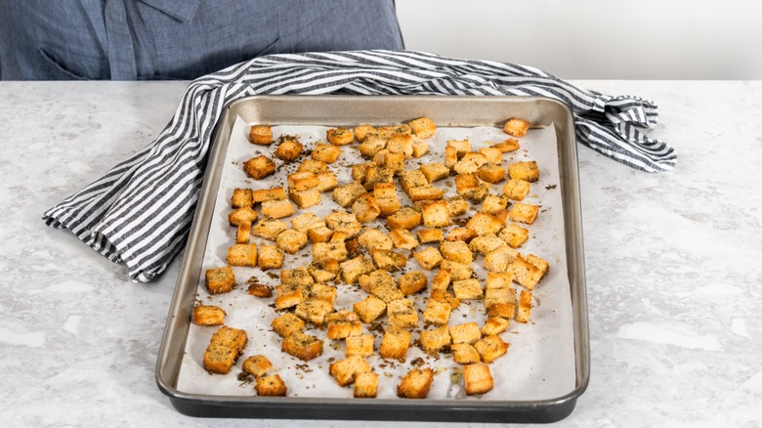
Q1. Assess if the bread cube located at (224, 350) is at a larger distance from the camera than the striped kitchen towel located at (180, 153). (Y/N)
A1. N

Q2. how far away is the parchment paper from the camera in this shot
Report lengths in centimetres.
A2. Close to 106.3 centimeters.

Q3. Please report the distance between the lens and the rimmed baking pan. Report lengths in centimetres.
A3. About 105.2 centimeters.

